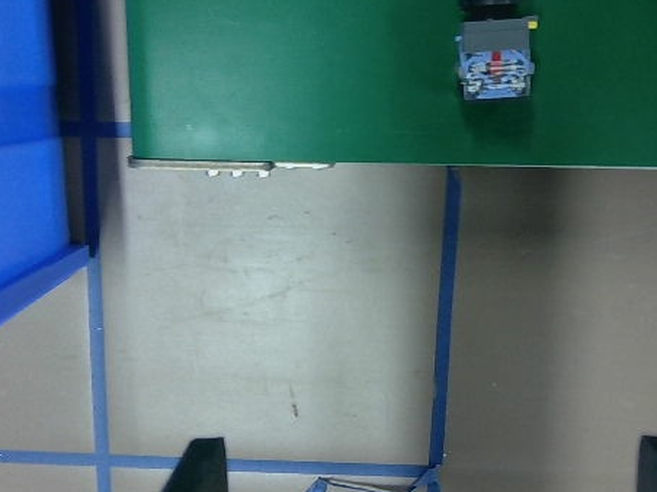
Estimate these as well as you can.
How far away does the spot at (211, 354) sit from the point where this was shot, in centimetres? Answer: Roughly 48.2 centimetres.
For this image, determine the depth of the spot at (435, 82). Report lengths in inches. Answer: Looks like 14.0 inches.
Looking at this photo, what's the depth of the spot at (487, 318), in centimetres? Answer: I'd estimate 45.9 centimetres.
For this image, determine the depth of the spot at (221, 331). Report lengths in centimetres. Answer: Roughly 47.7 centimetres from the viewpoint.
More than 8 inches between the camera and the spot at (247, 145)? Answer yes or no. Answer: yes
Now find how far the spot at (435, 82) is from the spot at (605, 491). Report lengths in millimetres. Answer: I get 330 millimetres.
